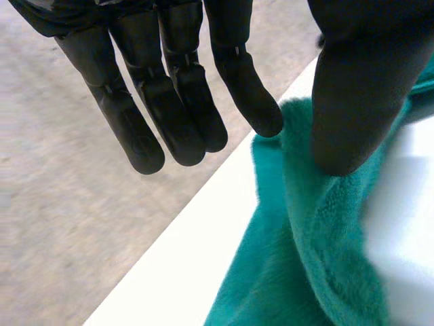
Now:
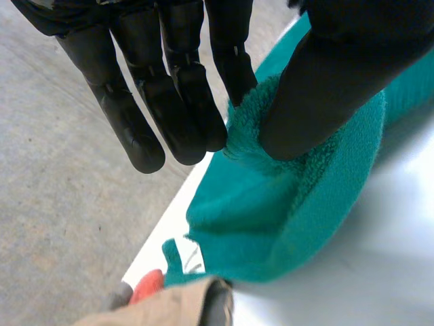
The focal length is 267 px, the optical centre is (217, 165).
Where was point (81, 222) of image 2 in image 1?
[48, 257]
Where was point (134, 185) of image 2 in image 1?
[115, 220]
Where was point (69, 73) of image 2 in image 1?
[62, 89]
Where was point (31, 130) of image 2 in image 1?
[9, 149]
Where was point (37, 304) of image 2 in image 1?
out of view
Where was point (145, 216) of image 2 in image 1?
[121, 257]
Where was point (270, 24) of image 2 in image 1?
[299, 52]
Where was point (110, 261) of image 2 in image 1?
[74, 303]
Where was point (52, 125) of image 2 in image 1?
[34, 146]
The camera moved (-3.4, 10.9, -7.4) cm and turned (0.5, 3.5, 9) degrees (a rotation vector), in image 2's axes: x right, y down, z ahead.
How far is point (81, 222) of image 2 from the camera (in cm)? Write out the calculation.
Same point in image 1: (48, 257)
Lens distortion: small
Corrected for the turn = (48, 257) rotated by (-0.5, -3.5, -9) degrees = (41, 291)
Shift in y = 291 - 222 = 69 px
Pixels from centre = 291 - 165 = 126 px
Depth = (focal length × move down - pixels from centre × move ahead) / shift = (267 × 10.9 - 126 × (-7.4)) / 69 = (2910.3 - (-932.4)) / 69 = 3842.7 / 69 = 55.7 cm
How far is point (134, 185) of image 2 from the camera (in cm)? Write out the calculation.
Same point in image 1: (115, 220)
Lens distortion: small
Corrected for the turn = (115, 220) rotated by (-0.5, -3.5, -9) degrees = (106, 241)
Shift in y = 241 - 185 = 56 px
Pixels from centre = 241 - 165 = 76 px
Depth = (focal length × move down - pixels from centre × move ahead) / shift = (267 × 10.9 - 76 × (-7.4)) / 56 = (2910.3 - (-562.4)) / 56 = 3472.7 / 56 = 62.0 cm
